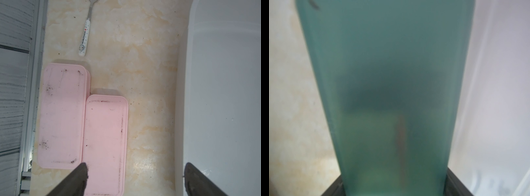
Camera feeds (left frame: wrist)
How far laterally do the gripper fingers have to travel to be aligned with the pink case at pixel (x=106, y=144)? A rough figure will do. Tell me briefly.
Answer: Approximately 5 cm left.
Distance and direction, both horizontal and vertical, from the gripper's aim to the spoon at pixel (x=85, y=36)? A rough figure will do. Tell me briefly.
Answer: 11 cm left and 10 cm up should do it.
What's the along-axis gap between the gripper tips and the pink case at pixel (x=106, y=144)? A rough figure will do. Tell me briefly.
Answer: Estimated 11 cm.
Give the along-axis distance from the fingertip plane to the spoon at pixel (x=85, y=36). A rough figure will do. Tell me briefly.
Answer: 23 cm in the pointing direction.
